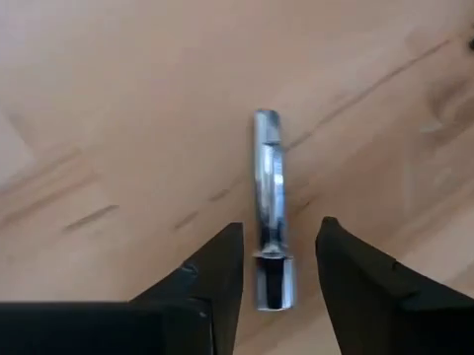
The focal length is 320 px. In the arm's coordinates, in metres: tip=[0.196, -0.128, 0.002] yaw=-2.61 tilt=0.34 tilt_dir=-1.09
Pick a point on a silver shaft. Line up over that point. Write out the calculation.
Silver shaft: at (276, 286)
Where the gripper would land: (276, 234)
Error right in the picture ~ 0.000 m
Error up in the picture ~ -0.018 m
Picture right, in the arm's axes = (cos(yaw), sin(yaw)) = (cos(-2.61), sin(-2.61)) = (-0.862, -0.507)
Picture up, in the arm's axes = (-sin(yaw), cos(yaw)) = (0.507, -0.862)
Move = error right * picture right + error up * picture up = 0.000 * (-0.862, -0.507) + (-0.018) * (0.507, -0.862) = (-0.009, 0.016) m
Target = tip + move = (0.196, -0.128) + (-0.009, 0.016) = (0.187, -0.112) m
Length of the move = sqrt((-0.009)**2 + 0.016**2) = 0.018 m
Lined up before moving (within 0.02 m)? 0.018 < 0.02, so yes
